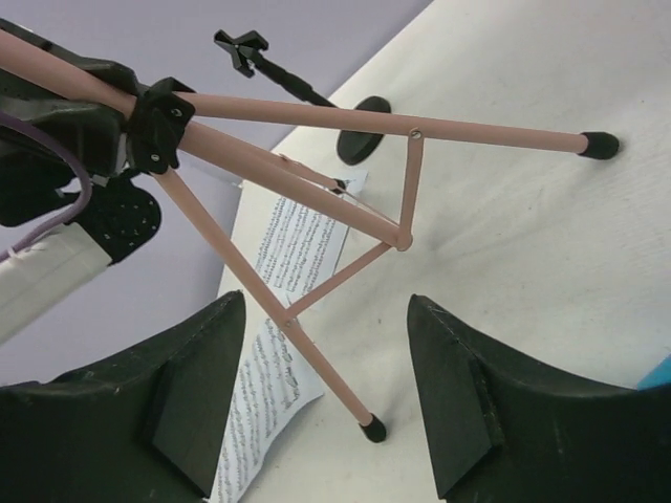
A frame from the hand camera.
How big is the gap between the gripper tips and the tripod legs located at (326, 375), in meters? No need to be exact.
Answer:
approx. 0.22 metres
